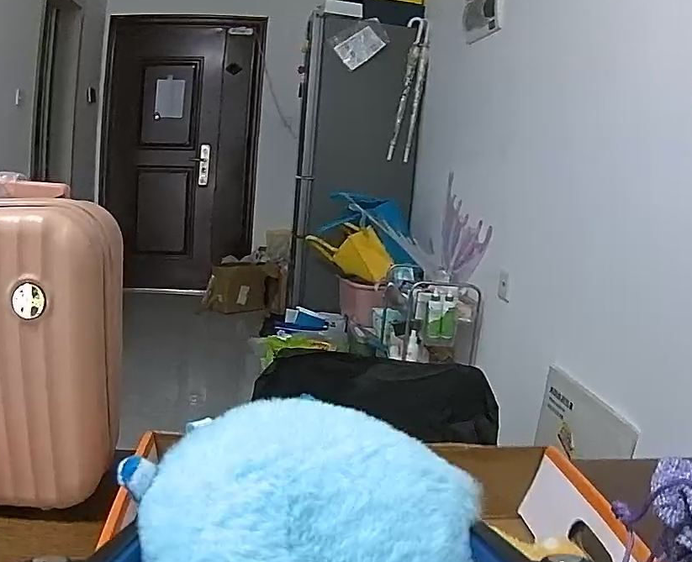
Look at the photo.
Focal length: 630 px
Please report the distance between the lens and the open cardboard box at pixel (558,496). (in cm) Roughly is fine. About 45cm
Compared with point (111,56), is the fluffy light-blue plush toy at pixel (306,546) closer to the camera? Yes
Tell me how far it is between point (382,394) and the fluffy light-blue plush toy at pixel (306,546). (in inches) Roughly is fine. About 45in
